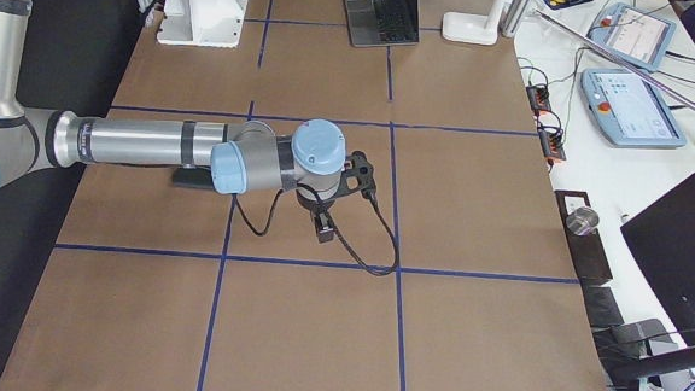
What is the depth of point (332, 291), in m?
0.980
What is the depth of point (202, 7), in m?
1.375
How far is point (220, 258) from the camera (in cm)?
102.4
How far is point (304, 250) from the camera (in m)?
1.027
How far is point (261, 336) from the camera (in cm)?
92.9
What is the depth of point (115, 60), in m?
1.487
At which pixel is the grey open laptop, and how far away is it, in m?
(389, 13), 1.499 m
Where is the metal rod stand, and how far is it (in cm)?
(682, 95), 138.7 cm
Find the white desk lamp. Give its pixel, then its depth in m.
(461, 28), 1.438 m
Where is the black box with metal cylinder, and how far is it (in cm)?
(580, 220), 108.5 cm
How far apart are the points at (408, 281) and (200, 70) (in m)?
0.840
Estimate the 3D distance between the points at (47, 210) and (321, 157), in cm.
91.6
